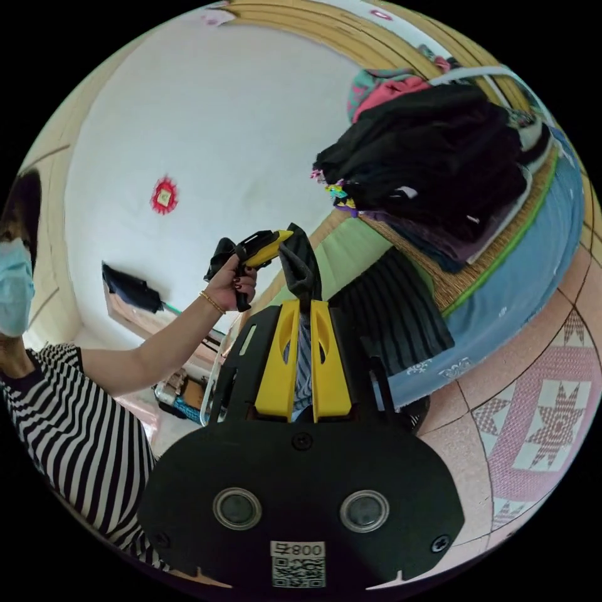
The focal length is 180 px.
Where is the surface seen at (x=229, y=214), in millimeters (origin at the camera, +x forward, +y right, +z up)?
(1503, -738, 893)

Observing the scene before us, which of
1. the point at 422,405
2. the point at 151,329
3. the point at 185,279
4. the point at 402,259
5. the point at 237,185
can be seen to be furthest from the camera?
the point at 151,329

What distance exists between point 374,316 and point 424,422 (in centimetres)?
99.4

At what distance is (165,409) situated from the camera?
3.050 meters

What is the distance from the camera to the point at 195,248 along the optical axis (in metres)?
1.681

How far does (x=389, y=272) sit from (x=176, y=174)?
196.7 centimetres

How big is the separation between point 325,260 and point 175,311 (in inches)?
91.76

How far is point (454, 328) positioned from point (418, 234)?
0.343 metres

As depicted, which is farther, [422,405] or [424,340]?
[422,405]

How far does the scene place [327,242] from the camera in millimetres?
1303

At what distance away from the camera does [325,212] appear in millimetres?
1579

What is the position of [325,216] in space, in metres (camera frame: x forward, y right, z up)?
(1.603, 0.203, 0.880)

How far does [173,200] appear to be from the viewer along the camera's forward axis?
4.229ft

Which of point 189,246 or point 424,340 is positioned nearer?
point 424,340

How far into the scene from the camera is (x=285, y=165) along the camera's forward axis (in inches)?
49.27

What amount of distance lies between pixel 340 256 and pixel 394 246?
16.09 inches

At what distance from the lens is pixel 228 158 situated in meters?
1.136

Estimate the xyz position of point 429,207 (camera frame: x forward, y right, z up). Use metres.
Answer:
(0.300, 0.277, 0.220)

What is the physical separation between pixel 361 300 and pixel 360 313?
0.179 feet

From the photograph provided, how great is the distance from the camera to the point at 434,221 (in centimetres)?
39.0

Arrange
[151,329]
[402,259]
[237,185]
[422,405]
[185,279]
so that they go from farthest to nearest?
[151,329]
[185,279]
[237,185]
[422,405]
[402,259]

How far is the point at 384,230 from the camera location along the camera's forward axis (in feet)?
2.692

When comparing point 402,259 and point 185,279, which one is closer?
point 402,259
